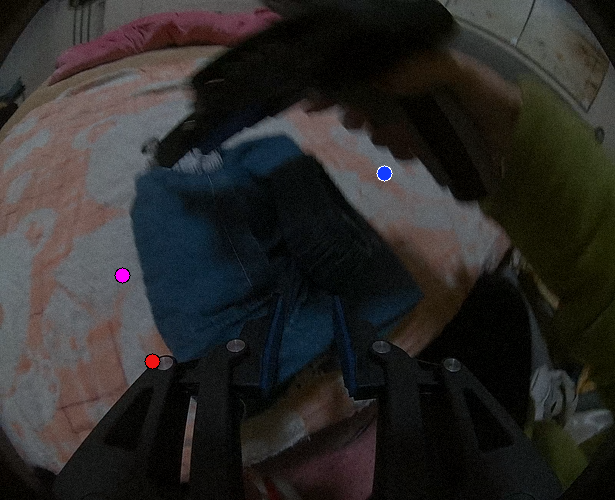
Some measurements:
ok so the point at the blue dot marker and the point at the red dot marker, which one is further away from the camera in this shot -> point at the blue dot marker
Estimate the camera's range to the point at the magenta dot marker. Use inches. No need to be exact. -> 5
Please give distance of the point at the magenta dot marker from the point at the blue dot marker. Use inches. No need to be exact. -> 12
